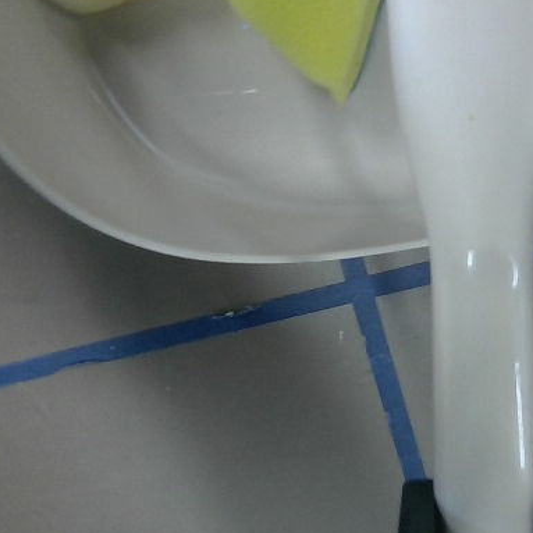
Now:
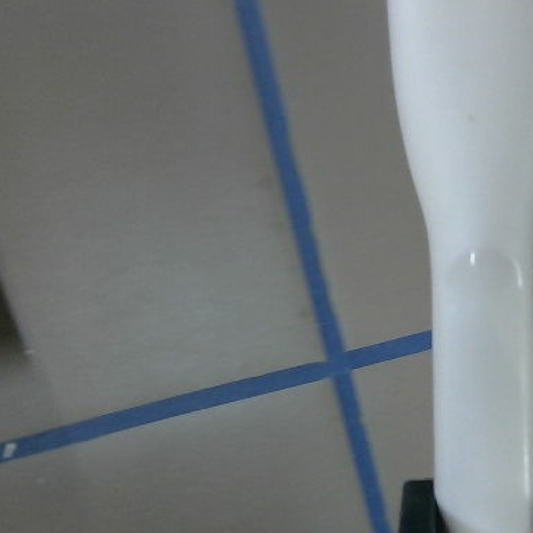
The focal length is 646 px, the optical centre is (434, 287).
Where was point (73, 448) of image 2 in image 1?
out of view
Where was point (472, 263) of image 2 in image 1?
moved
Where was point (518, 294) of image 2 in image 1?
moved
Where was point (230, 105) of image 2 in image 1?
out of view
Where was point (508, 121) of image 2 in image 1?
moved
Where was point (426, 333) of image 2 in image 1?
out of view
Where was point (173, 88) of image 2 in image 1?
out of view
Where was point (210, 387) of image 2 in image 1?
out of view
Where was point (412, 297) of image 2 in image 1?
out of view
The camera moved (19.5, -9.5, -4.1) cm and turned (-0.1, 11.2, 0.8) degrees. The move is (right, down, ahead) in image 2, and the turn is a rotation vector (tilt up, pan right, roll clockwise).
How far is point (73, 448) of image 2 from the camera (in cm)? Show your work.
In image 1: out of view, so can't triangulate
Estimated depth ~ 30.7 cm
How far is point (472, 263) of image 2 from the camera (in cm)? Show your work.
In image 1: it moved, so can't triangulate
Estimated depth ~ 14.1 cm
